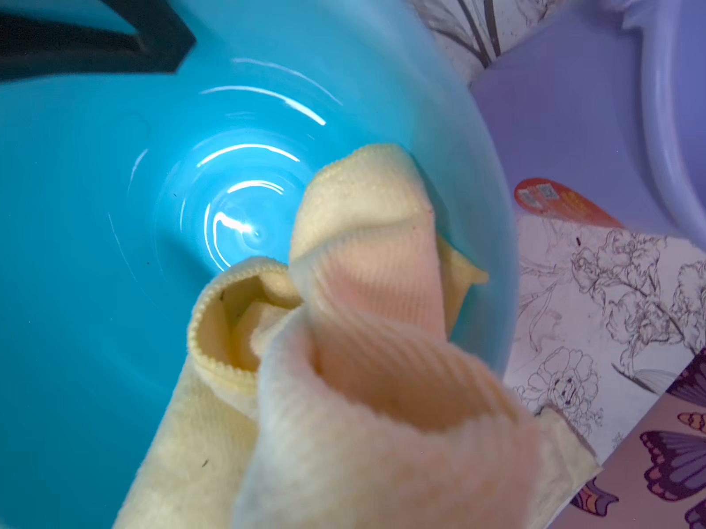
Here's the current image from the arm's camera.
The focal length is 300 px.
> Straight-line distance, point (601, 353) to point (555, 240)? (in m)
0.165 meters.
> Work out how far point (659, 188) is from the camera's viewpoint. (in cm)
17.7 centimeters.
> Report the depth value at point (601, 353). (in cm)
42.5 centimeters.
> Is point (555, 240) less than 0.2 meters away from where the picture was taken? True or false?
False.
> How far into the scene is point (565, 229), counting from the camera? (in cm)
37.8 centimeters.
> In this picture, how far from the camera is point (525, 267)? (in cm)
37.0 centimeters.
